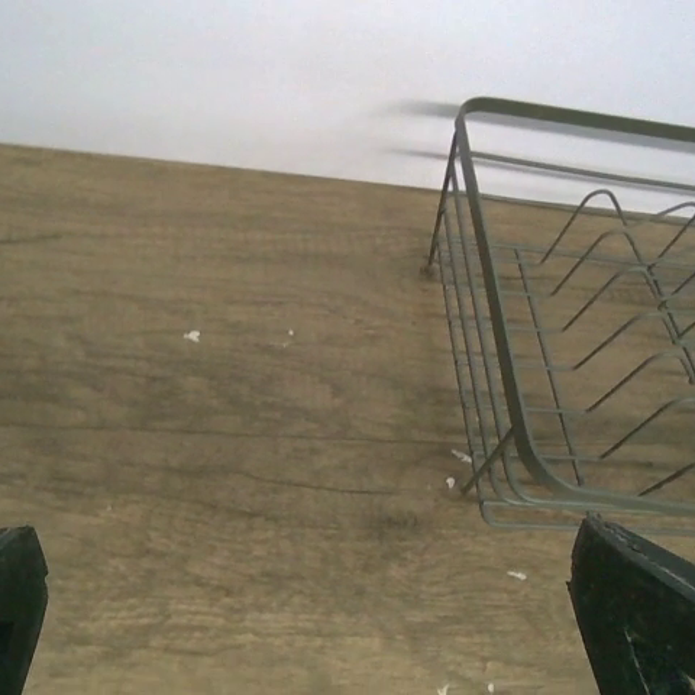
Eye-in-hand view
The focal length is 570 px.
Operator: From the wrist camera view, is the dish rack located at (605, 325) on the gripper's left side?
Options: Yes | No
Robot: No
Operator: If the gripper moves 20 in in the direction it points, is it still short of the dish rack located at (605, 325), or not?
Options: No | Yes
Robot: No
